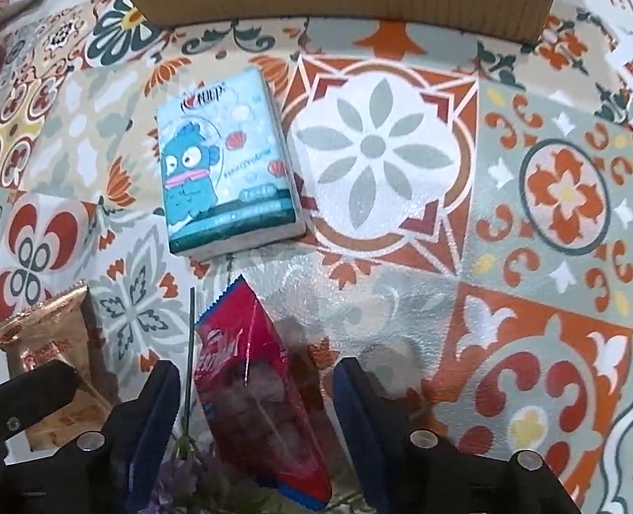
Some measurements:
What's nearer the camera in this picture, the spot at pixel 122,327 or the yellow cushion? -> I can't find the yellow cushion in this picture.
Point to a red snack bag. -> 261,394
Find the blue tissue pack. Give the pixel, then the depth in mm. -> 231,162, 137 millimeters
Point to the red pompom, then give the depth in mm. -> No red pompom in view, so I can't say.
How far apart, point to point, are the spot at pixel 33,105 and the spot at pixel 488,336? [mm] -> My estimate is 339 millimeters.
